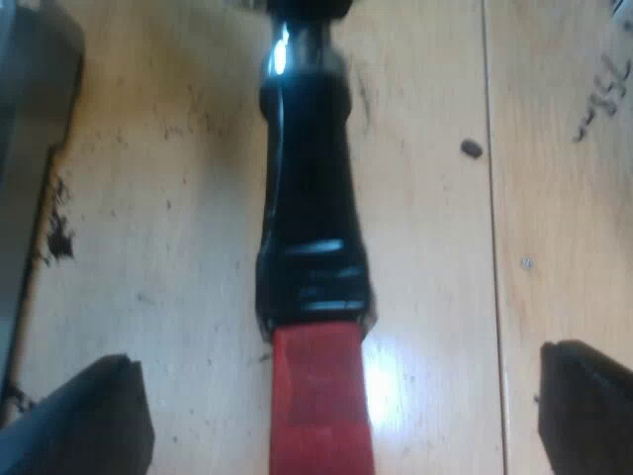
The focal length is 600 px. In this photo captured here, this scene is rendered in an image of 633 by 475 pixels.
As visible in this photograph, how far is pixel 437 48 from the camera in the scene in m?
0.36

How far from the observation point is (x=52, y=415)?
0.09m

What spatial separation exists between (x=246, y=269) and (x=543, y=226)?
0.16 metres

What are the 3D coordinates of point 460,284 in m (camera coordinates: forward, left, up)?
(0.315, -0.071, -0.017)

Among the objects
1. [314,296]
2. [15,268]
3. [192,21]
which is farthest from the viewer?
[192,21]

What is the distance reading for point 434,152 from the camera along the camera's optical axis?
34.0 cm

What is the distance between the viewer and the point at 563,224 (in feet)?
1.07

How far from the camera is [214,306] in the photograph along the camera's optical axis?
0.31 meters

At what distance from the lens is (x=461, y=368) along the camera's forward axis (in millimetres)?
300

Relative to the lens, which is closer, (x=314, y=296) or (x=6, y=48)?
(x=314, y=296)

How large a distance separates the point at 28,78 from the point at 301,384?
245mm

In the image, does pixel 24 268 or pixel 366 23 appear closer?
pixel 24 268

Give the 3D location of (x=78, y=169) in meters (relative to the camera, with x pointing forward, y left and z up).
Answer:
(0.330, 0.134, 0.045)

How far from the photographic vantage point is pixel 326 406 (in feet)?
0.40

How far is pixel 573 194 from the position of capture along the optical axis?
333 millimetres

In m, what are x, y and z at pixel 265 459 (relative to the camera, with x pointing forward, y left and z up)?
(0.284, 0.028, -0.097)

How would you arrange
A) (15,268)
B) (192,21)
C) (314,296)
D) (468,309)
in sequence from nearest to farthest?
(314,296)
(15,268)
(468,309)
(192,21)

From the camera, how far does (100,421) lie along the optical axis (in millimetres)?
98

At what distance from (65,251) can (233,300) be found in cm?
9.2

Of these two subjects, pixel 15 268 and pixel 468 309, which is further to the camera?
pixel 468 309

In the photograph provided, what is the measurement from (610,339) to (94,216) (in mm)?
275

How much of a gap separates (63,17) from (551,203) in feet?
0.92

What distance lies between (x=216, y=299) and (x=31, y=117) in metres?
0.13
